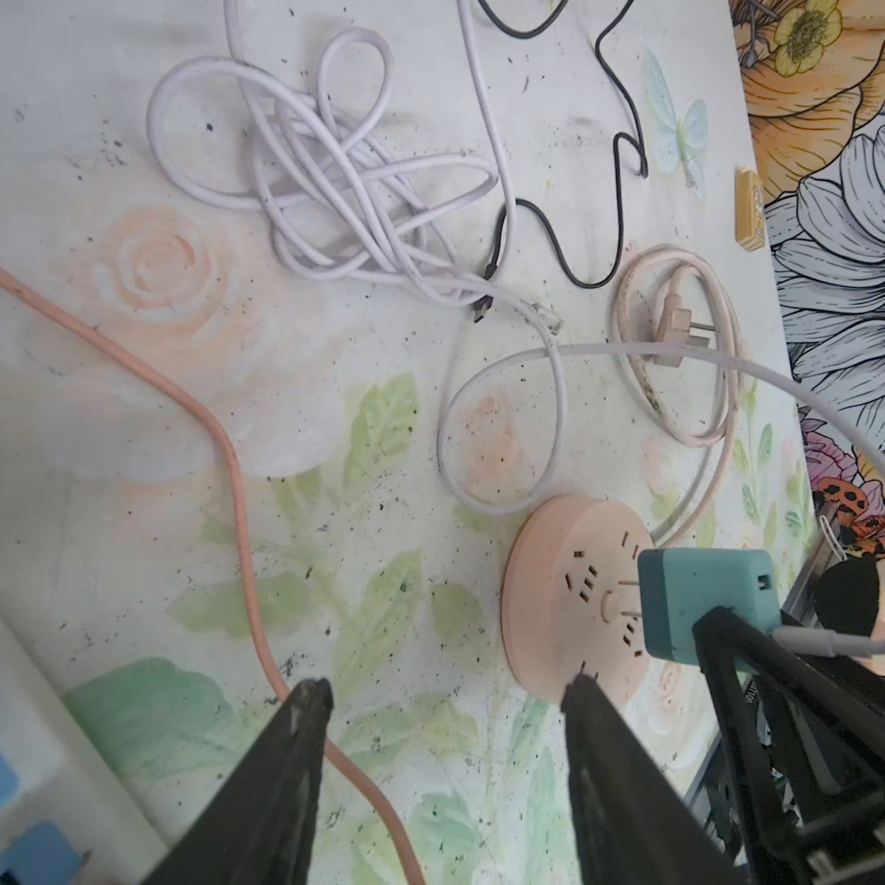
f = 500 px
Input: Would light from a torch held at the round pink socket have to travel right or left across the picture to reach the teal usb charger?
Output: right
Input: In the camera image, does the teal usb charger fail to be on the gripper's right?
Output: no
